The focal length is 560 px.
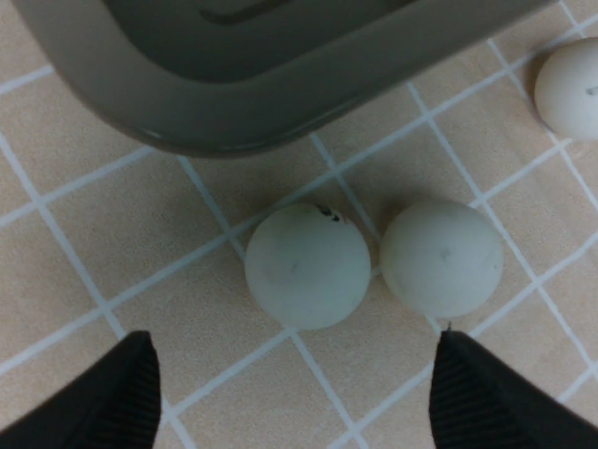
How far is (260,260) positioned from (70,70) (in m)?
0.083

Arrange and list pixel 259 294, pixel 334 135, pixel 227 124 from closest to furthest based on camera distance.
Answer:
pixel 227 124
pixel 259 294
pixel 334 135

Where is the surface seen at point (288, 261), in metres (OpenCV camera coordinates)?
(-0.003, 0.011, 0.167)

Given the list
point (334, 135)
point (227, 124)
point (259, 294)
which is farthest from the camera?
point (334, 135)

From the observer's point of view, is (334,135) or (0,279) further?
(334,135)

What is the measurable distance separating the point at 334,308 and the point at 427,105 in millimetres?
109

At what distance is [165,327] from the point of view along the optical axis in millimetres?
186

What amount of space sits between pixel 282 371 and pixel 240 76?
110 mm

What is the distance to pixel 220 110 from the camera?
113mm

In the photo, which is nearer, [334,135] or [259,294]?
[259,294]

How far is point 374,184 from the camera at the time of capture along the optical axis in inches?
8.70

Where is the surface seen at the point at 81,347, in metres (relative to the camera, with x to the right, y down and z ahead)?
(-0.069, 0.039, 0.177)

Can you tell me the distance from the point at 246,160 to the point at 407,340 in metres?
0.089

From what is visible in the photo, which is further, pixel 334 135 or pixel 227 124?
pixel 334 135

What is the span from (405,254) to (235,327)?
0.063m

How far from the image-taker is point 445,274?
0.179 m

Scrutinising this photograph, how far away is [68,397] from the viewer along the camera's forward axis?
0.087 meters

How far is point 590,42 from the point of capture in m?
0.230

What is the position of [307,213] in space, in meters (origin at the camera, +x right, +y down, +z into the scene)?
(0.003, -0.003, 0.176)

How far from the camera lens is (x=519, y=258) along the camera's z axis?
232 millimetres

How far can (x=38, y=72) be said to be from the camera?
194 mm

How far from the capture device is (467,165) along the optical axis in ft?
0.772

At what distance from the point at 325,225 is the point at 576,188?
0.136 meters
